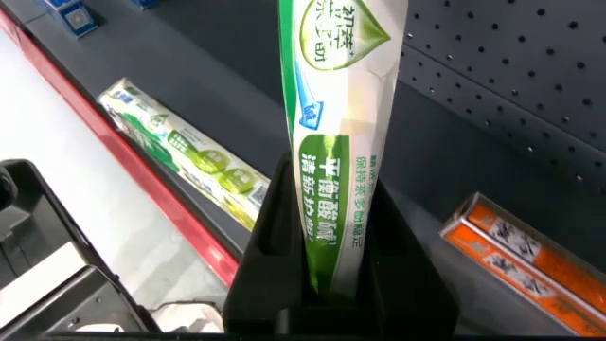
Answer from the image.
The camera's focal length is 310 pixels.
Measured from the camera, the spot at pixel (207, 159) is 280 millimetres away.
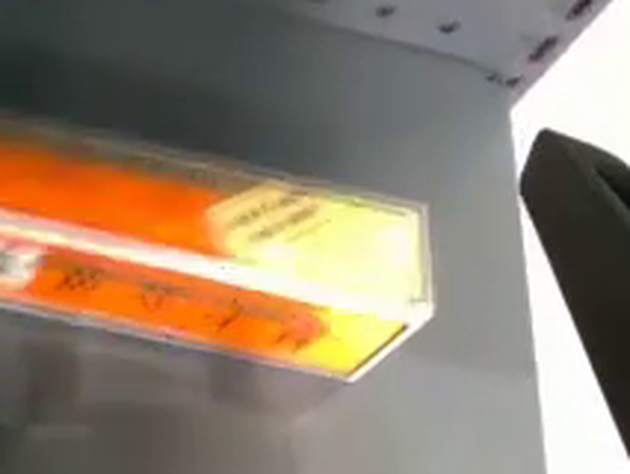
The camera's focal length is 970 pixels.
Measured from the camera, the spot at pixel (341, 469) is 296 millimetres away.
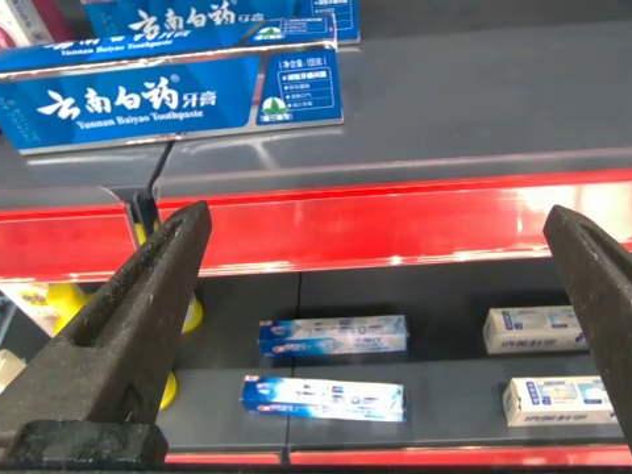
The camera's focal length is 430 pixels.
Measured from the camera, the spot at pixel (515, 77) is 255 millimetres away.
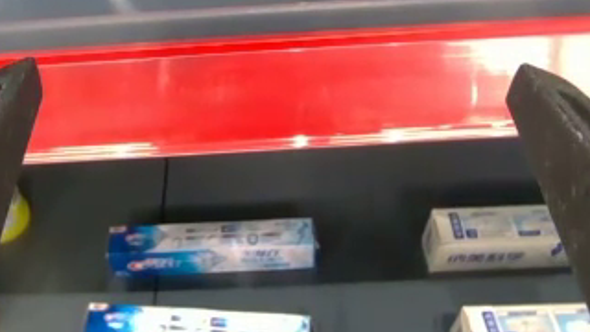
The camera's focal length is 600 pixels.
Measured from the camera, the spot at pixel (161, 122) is 207 millimetres away.
